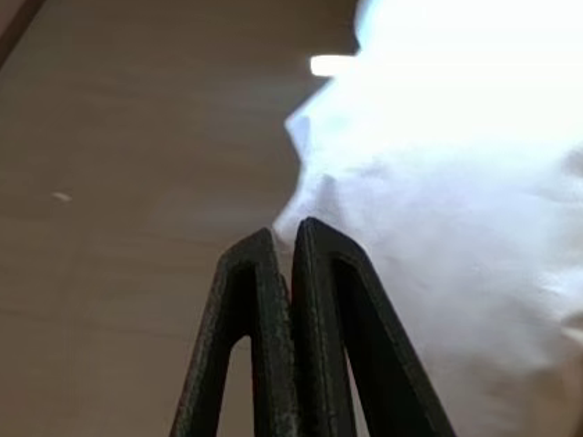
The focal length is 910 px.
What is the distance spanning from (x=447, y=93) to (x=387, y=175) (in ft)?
0.24

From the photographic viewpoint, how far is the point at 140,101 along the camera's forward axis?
1600 millimetres

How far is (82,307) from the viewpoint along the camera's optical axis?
1174 millimetres

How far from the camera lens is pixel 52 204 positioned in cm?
134.1

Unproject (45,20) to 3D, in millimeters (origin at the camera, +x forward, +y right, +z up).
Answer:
(1797, -490, 388)

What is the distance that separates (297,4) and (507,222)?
1.47 metres

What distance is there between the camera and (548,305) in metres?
0.58

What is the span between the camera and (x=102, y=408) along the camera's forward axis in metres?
1.04

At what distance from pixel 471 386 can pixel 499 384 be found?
0.02 meters

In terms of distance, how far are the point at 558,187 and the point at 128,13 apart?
1431mm

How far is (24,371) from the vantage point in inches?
42.24

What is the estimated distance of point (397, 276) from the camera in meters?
0.68

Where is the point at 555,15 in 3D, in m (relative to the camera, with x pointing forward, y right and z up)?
(0.665, 0.179, 0.138)

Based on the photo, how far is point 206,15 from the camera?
1.91 m

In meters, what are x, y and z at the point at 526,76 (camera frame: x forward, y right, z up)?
(0.646, 0.156, 0.094)

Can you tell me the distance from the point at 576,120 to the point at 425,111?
0.12 meters

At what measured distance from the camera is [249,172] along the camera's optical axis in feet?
4.83
